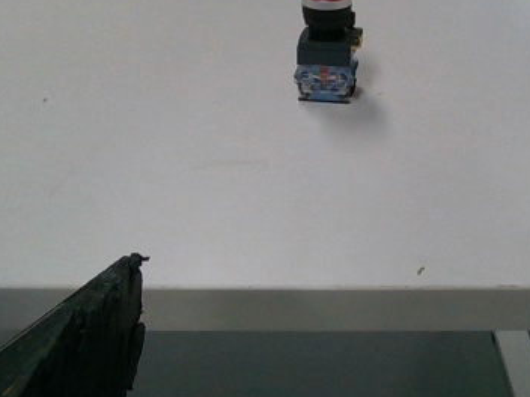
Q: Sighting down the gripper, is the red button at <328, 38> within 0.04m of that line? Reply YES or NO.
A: NO
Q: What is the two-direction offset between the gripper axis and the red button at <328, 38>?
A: left by 1.2cm, down by 5.1cm
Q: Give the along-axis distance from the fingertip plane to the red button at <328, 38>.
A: 25.2cm
